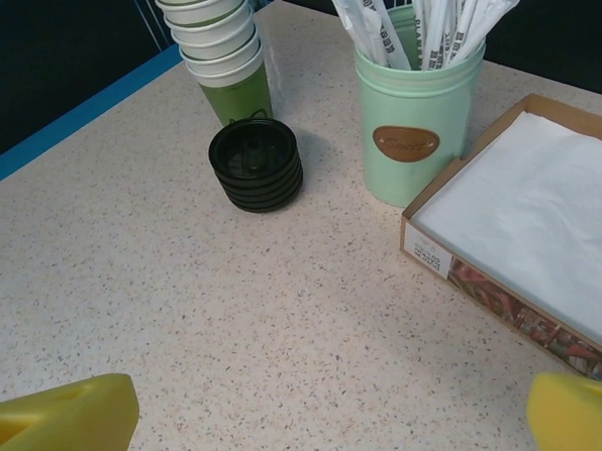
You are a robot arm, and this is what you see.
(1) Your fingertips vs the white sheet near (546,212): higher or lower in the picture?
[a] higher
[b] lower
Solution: b
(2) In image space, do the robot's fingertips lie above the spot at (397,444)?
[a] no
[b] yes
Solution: b
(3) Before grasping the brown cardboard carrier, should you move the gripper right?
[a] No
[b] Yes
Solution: b
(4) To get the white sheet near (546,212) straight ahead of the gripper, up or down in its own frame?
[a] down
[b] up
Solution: a
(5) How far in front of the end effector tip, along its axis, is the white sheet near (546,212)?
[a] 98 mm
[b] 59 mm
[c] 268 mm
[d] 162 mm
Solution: c
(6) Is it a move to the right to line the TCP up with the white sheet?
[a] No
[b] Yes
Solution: b
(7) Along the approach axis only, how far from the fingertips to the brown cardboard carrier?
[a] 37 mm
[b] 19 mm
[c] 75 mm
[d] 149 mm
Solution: d
